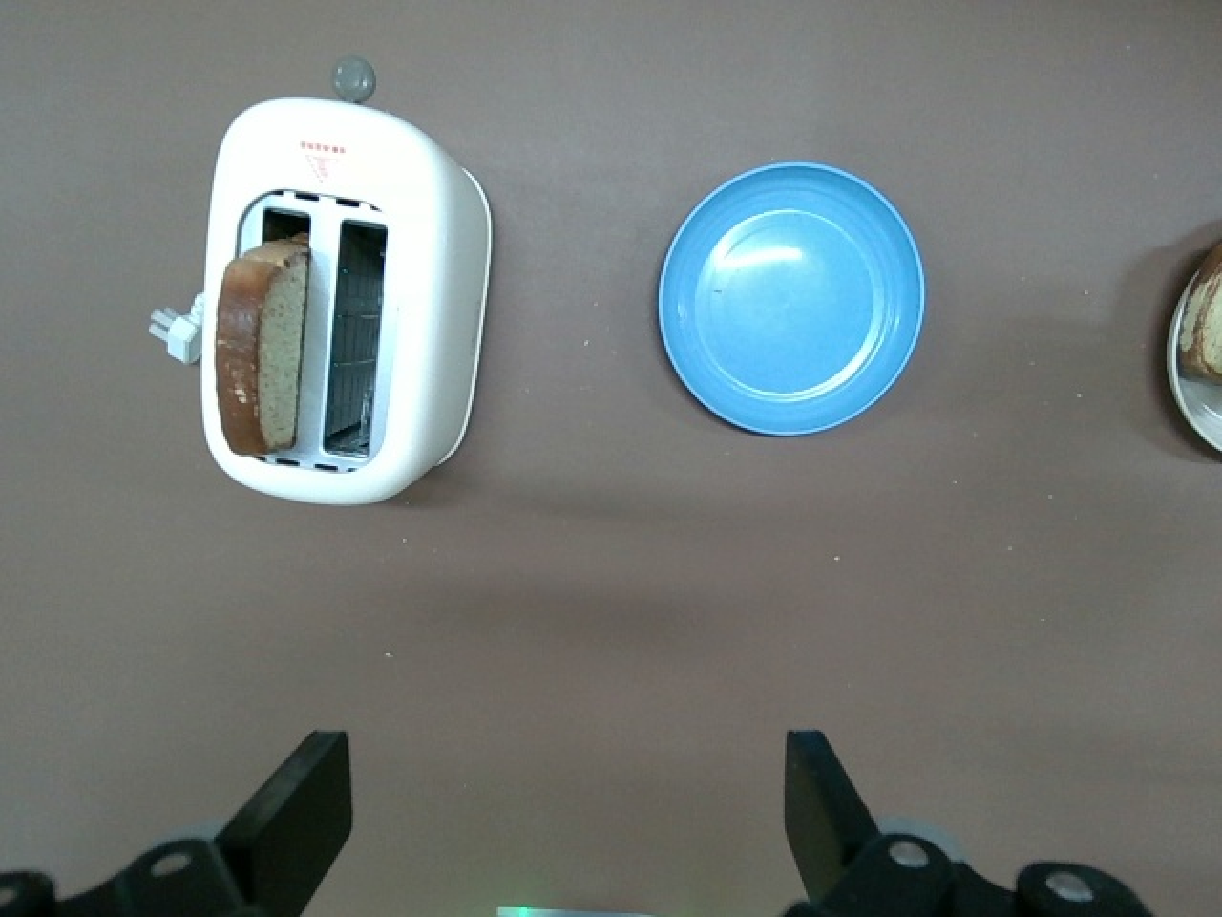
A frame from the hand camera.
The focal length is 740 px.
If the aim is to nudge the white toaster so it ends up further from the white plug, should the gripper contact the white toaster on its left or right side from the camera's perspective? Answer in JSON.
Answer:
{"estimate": "left"}
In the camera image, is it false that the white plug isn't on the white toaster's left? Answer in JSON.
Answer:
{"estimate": "yes"}
